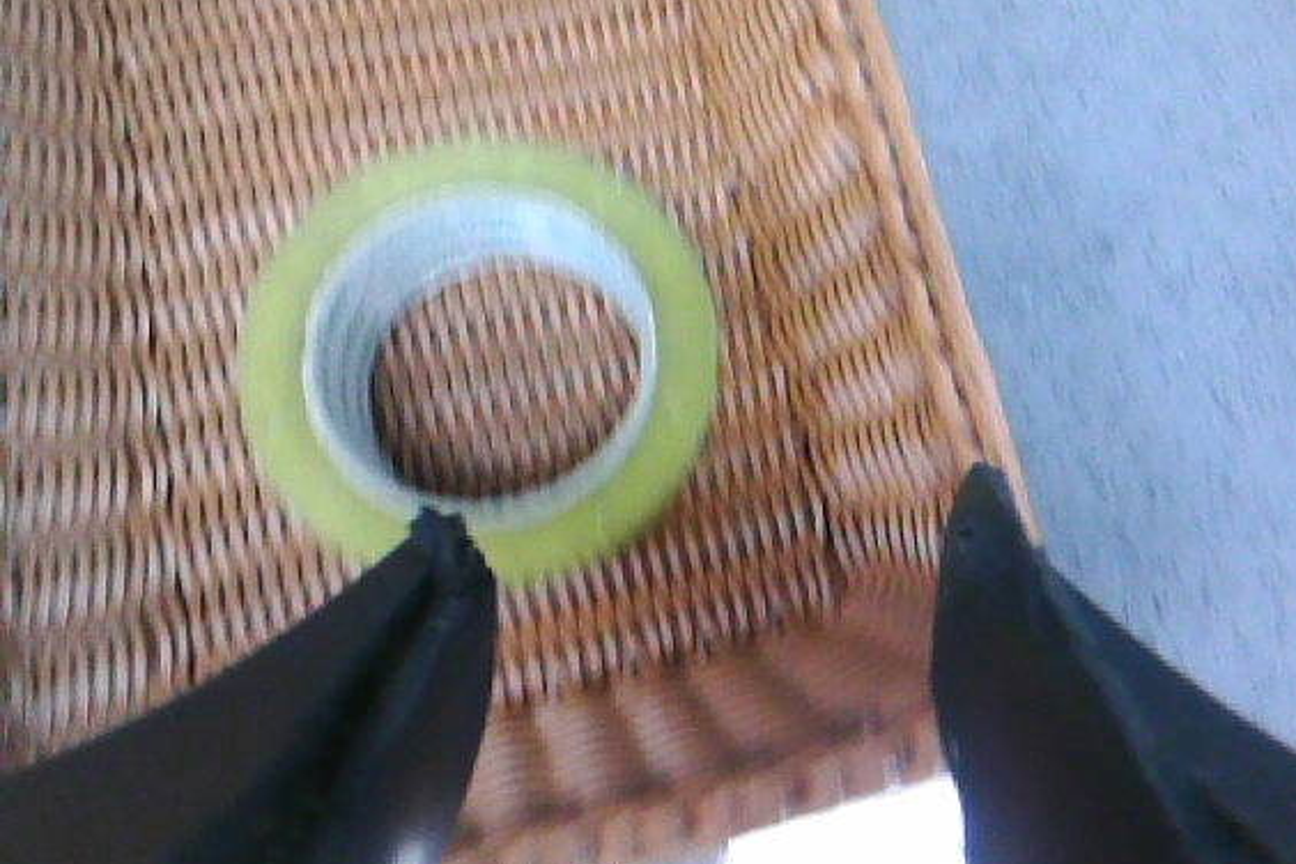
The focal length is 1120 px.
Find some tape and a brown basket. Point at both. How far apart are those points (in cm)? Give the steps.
Tape: pixel (430, 217), depth ≈ 27.6 cm
Brown basket: pixel (233, 28), depth ≈ 34.1 cm
Offset across the image ≈ 9.9 cm
Depth offset = 34.1 − 27.6 = 6.5 cm
Distance = √(offset across the image² + depth offset²) = √(9.9² + 6.5²) = 11.8 cm
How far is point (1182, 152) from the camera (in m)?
0.357
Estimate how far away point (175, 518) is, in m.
0.302
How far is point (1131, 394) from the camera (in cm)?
33.7
